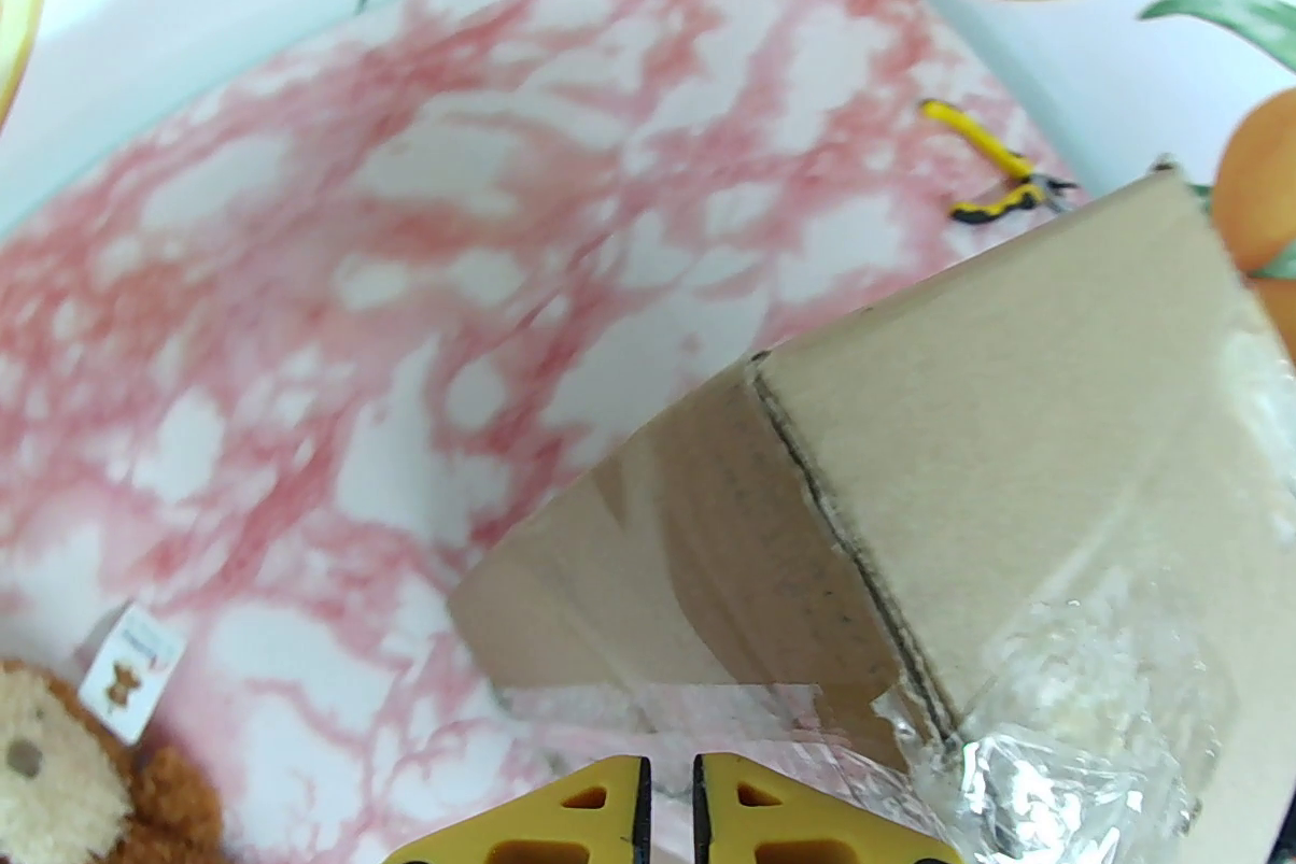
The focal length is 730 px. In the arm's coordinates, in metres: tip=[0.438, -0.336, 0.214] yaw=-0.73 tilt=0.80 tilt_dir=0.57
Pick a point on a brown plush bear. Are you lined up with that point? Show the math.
Brown plush bear: at (130, 839)
Spot straight below the gripper: (502, 678)
Error right in the picture ~ -0.146 m
Error up in the picture ~ -0.074 m
Picture right, in the arm's axes = (cos(yaw), sin(yaw)) = (cos(-0.73), sin(-0.73)) = (0.745, -0.667)
Picture up, in the arm's axes = (-sin(yaw), cos(yaw)) = (0.667, 0.745)
Move = error right * picture right + error up * picture up = -0.146 * (0.745, -0.667) + (-0.074) * (0.667, 0.745) = (-0.158, 0.042) m
Target = tip + move = (0.438, -0.336) + (-0.158, 0.042) = (0.280, -0.294) m
Length of the move = sqrt((-0.158)**2 + 0.042**2) = 0.163 m
Lined up (within 0.02 m)? 0.163 >= 0.02, so no
